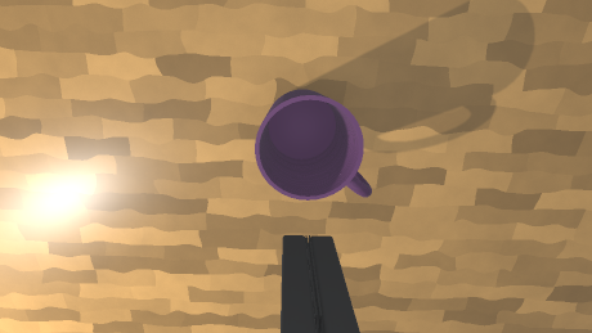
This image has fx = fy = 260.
1. How far sideways, vertically and forward or back is point (546, 62) from the tool tip, in centimeters?
The move that takes the tool tip to point (546, 62), in its own frame, is 24cm right, 8cm up and 17cm forward.
2. Estimate the sideways and vertical offset of point (388, 329) from the gripper's line of sight. Give it in centimeters.
Pointing the fingers straight at point (388, 329) calls for a shift of 13cm right and 25cm down.
3. Do you know how far the fingertips are from the mug near (310, 147), in centimeters?
The mug near (310, 147) is located 17cm from the end effector's fingertips.
